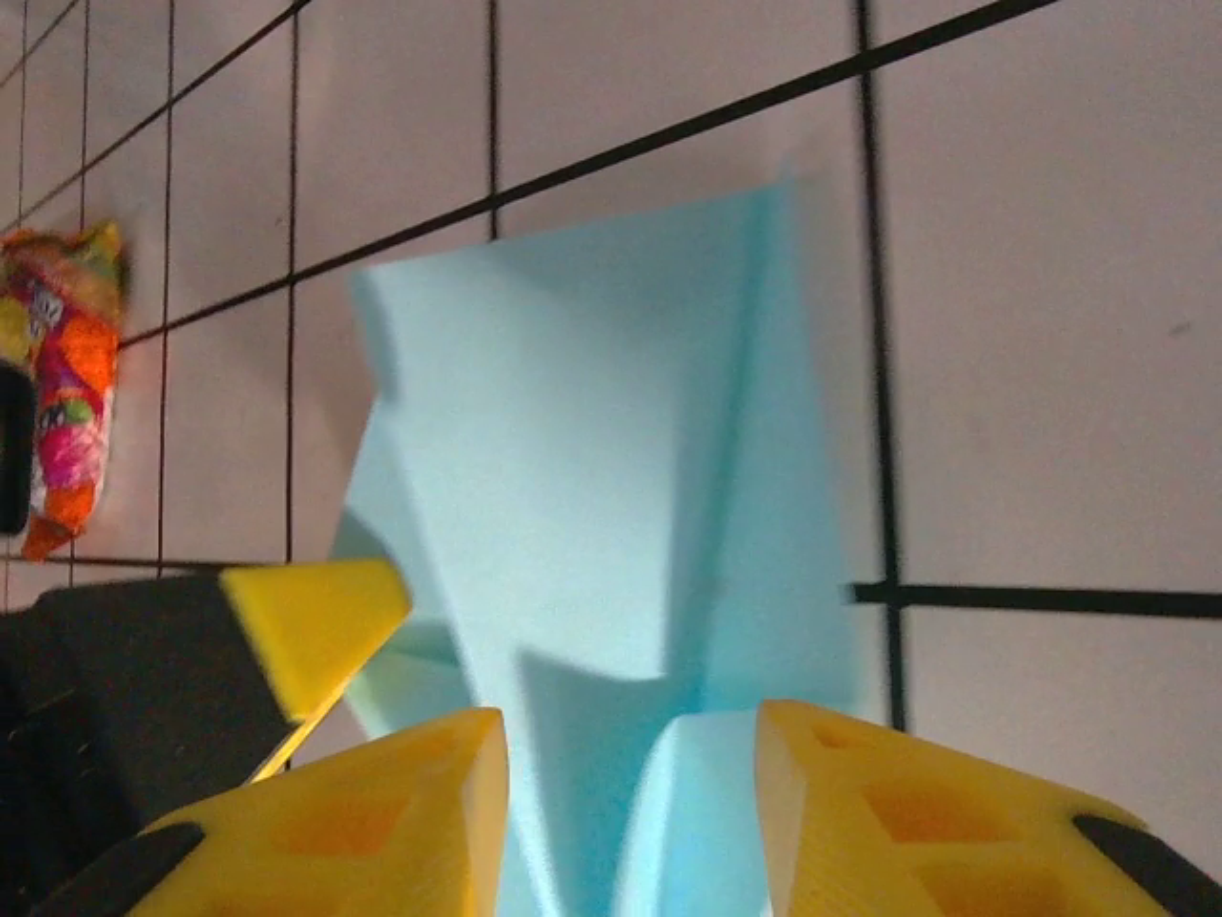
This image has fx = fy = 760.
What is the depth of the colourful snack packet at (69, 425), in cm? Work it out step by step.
Real span ~ 13.5 cm
Opposite edges: (61, 238), (75, 535)
Apparent span = sqrt((75 - 61)**2 + (535 - 238)**2) = 297 px
Distance = focal length * real span / apparent span = 760 * 13.5 / 297 = 34.5 cm
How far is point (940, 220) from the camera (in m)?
0.133
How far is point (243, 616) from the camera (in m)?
0.151
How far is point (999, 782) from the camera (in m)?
0.068
